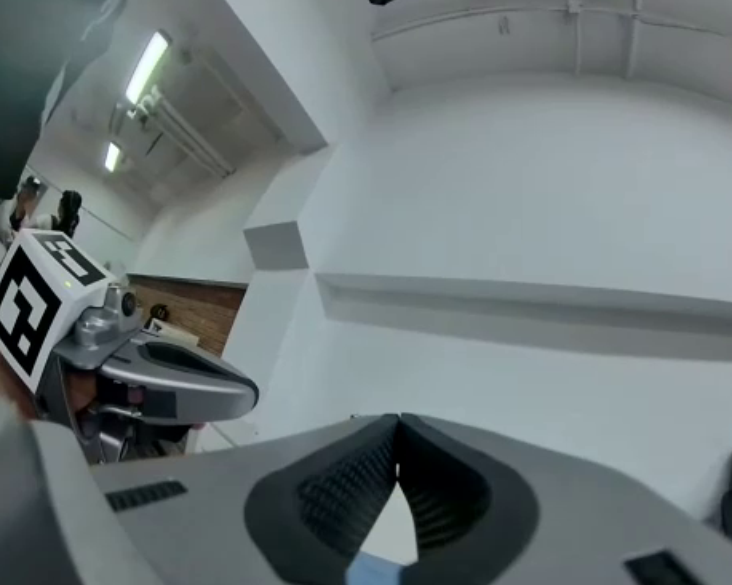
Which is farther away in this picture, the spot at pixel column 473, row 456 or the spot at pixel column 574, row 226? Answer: the spot at pixel column 574, row 226
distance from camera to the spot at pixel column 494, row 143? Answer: 905 mm
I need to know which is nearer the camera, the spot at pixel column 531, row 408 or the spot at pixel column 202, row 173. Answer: the spot at pixel column 531, row 408
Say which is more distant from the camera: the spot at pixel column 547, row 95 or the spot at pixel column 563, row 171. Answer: the spot at pixel column 547, row 95
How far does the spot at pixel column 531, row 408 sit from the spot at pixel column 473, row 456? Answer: 737 mm
